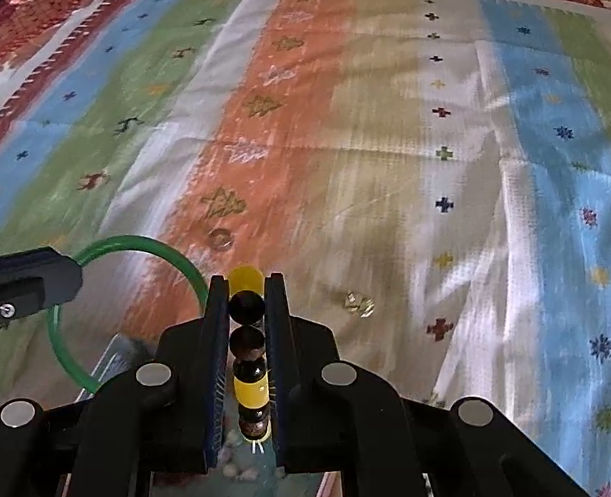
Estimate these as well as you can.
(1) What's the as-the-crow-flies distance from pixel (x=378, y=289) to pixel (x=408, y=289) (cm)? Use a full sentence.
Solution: The Euclidean distance from pixel (x=378, y=289) to pixel (x=408, y=289) measures 2.2 cm.
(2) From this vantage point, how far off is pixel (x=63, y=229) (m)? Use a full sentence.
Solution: The depth of pixel (x=63, y=229) is 0.361 m.
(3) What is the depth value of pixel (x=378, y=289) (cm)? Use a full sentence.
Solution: From the lens, pixel (x=378, y=289) is about 31.9 cm away.
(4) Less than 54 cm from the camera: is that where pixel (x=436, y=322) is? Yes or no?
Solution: Yes.
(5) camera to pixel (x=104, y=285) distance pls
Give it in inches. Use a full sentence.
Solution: In camera coordinates, pixel (x=104, y=285) has a depth of 12.8 in.
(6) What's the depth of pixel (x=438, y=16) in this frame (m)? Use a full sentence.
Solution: Looking through the camera, pixel (x=438, y=16) is about 0.540 m away.
